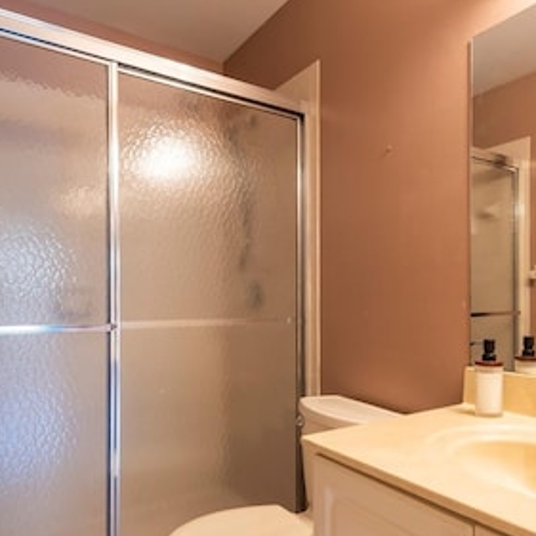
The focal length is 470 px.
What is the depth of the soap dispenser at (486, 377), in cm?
121.0
